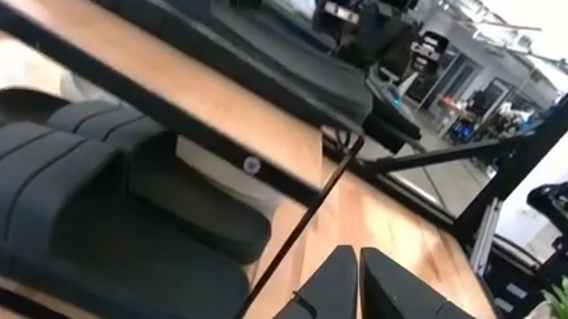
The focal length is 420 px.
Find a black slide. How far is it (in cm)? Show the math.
Position in the image: (217, 218)
Edges: (8, 88), (270, 231)
Size in the image = √((270 − 8)² + (231 − 88)²) = 298 px
Physical size ≈ 23.5 cm
Distance = focal length × physical size / size in the image = 420 × 23.5 / 298 = 33.1 cm
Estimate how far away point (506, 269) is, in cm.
79.2
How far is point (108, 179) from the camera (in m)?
0.29
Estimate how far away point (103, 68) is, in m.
0.16
